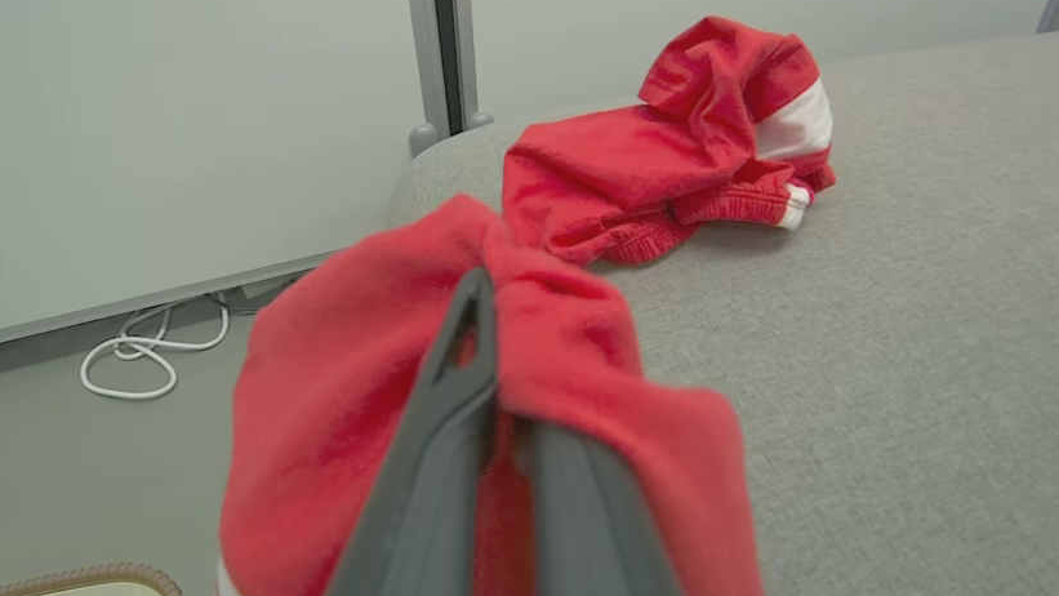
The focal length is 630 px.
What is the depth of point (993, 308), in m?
0.302
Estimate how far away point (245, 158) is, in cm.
77.8
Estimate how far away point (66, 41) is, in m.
0.648
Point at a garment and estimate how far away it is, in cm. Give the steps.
Pixel: (712, 154)
Edge pixels: (503, 177), (828, 106)
Span in the image = sqrt((828 - 503)^2 + (177 - 106)^2) = 333 px
Actual span: about 18.7 cm
Distance = focal length * actual span / span in the image = 630 * 18.7 / 333 = 35.4 cm
